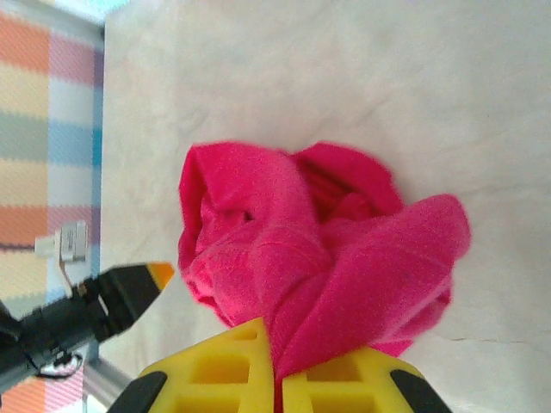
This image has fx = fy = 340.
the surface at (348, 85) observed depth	34.9 cm
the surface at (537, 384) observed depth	25.4 cm
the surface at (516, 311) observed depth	26.2 cm
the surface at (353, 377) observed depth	6.7 cm
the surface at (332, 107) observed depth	36.1 cm
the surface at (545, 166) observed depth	25.1 cm
